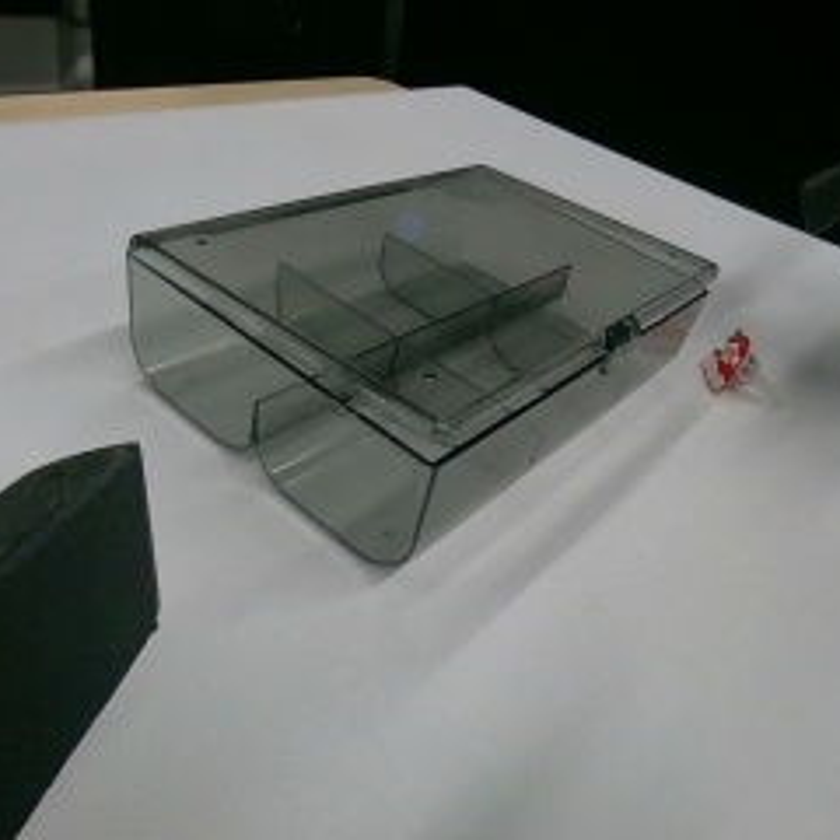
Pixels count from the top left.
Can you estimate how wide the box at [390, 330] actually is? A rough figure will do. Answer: Roughly 19 cm.
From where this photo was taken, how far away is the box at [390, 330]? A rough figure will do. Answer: Close to 22 cm.
